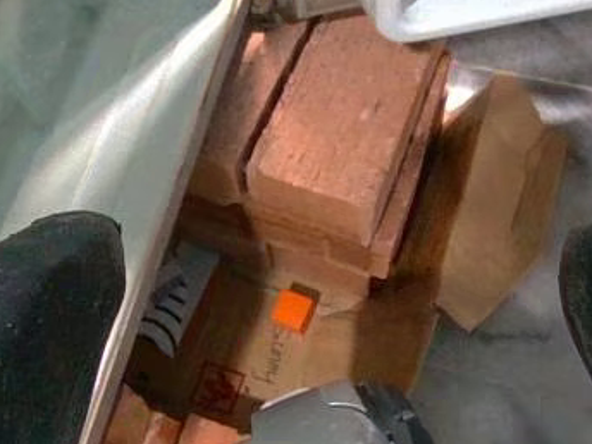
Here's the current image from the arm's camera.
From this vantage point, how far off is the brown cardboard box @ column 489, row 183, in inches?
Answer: Approximately 24 in.
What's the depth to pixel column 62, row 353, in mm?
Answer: Approximately 77 mm.
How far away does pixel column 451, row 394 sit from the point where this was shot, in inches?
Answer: Approximately 23 in.
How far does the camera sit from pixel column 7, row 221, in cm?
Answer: Approximately 39 cm.
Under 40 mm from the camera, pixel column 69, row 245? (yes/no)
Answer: No.
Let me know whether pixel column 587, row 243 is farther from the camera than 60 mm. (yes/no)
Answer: Yes.
